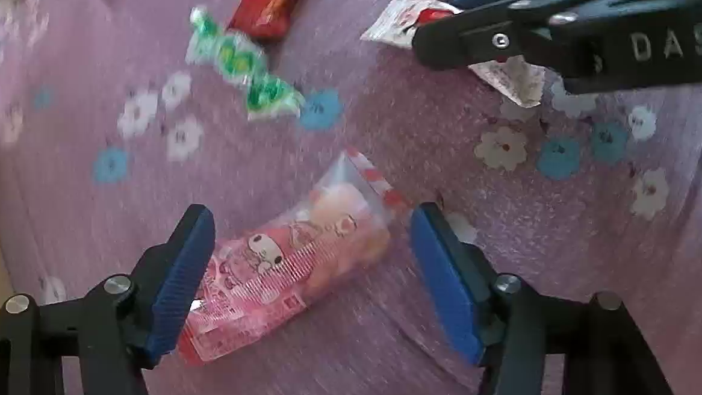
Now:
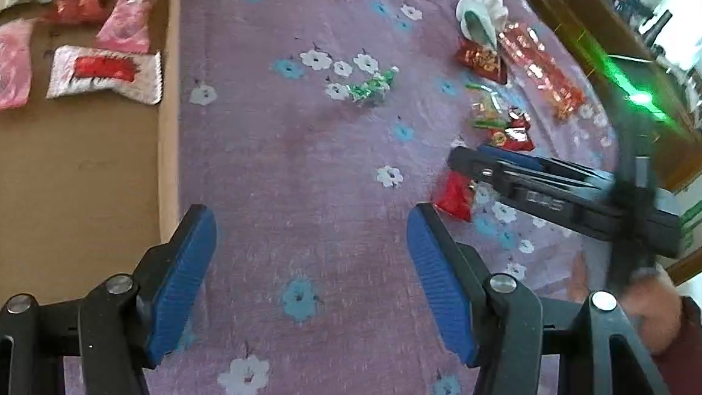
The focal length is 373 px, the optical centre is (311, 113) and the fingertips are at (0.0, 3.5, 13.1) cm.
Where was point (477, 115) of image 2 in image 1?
out of view
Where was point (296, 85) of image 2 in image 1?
[129, 185]
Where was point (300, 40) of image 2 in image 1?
[109, 101]
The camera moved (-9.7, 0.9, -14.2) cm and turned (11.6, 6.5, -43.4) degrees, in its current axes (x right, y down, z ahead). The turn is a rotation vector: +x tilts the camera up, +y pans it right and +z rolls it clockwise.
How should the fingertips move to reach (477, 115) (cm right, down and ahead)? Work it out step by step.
In image 1: out of view, so can't triangulate
Depth: about 33.2 cm
Right of the camera: about 15.9 cm
Down from the camera: about 0.2 cm
Offset = (right, down, depth) - fingertips = (15.9, 0.2, 33.2) - (0.0, 3.5, 13.1) = (15.9, -3.3, 20.1) cm
Between the fingers? no
